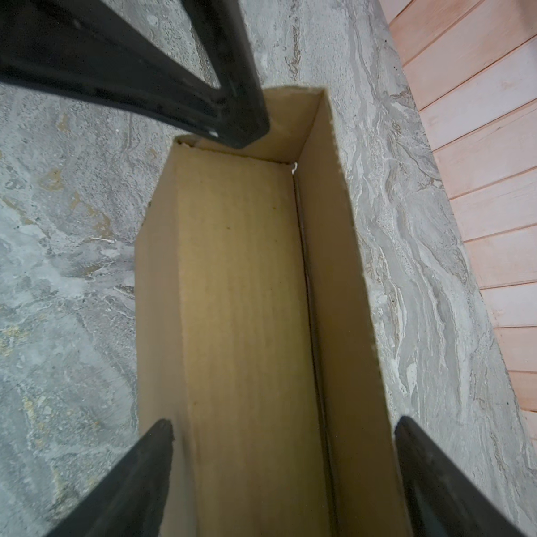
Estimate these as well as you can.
> The box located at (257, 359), left or right of the fingertips, and how much, in mm?
11 mm left
> Looking at this wrist-camera photo, should the end effector go up or down to be pointed right at the box?
up
